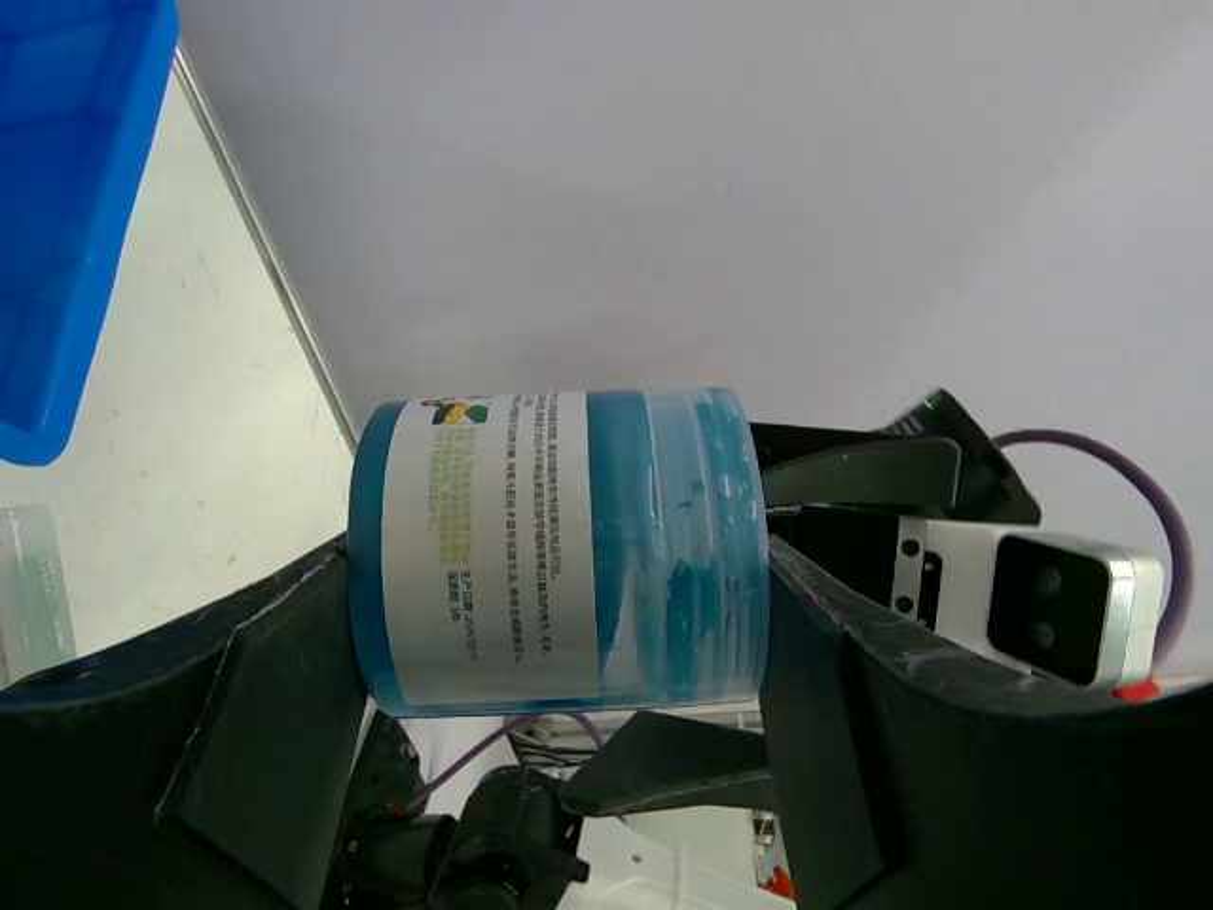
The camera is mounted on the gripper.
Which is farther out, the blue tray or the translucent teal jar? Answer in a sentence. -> Looking at the blue tray and the translucent teal jar, the one further back is the blue tray.
